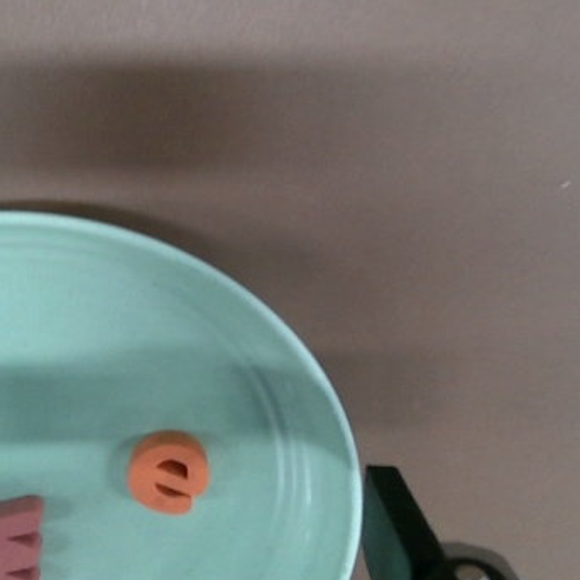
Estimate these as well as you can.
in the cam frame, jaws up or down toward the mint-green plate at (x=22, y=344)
Up, in the camera frame.
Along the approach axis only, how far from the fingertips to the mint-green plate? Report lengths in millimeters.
Around 34 millimeters to go.
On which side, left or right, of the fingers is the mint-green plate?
Pretty sure it's left.
